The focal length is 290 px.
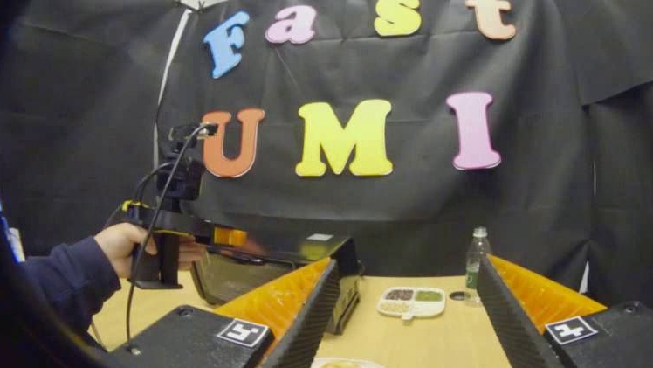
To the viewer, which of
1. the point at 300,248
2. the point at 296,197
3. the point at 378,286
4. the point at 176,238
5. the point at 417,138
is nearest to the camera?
the point at 176,238

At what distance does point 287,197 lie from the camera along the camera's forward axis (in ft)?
3.422

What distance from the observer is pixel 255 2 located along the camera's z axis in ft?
3.567

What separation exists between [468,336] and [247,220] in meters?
0.891

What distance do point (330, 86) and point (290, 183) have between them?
0.430 meters

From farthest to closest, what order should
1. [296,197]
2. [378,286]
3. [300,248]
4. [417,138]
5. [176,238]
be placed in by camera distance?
[296,197] > [417,138] > [378,286] > [300,248] > [176,238]

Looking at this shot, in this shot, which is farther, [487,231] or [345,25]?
[345,25]

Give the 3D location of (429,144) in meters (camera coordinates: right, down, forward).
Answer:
(0.342, -0.147, 0.882)

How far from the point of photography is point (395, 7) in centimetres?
90.9

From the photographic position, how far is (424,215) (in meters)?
0.891

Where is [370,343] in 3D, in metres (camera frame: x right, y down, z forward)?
(0.058, 0.363, 0.468)

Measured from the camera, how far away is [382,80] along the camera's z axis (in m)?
0.945

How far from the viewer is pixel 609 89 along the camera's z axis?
1.575ft

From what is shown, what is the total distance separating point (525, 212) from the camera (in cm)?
76.4

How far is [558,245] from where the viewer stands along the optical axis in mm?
708

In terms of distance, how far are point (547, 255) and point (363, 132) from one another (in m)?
0.839

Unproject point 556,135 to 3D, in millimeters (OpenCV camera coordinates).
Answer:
(771, -173, 705)

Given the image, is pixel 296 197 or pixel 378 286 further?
pixel 296 197

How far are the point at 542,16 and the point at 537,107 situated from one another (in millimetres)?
492

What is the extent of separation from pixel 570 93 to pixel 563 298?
1.052m

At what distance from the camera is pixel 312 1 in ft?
3.345

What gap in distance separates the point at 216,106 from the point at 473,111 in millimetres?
1036

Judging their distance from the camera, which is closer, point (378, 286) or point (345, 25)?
point (378, 286)
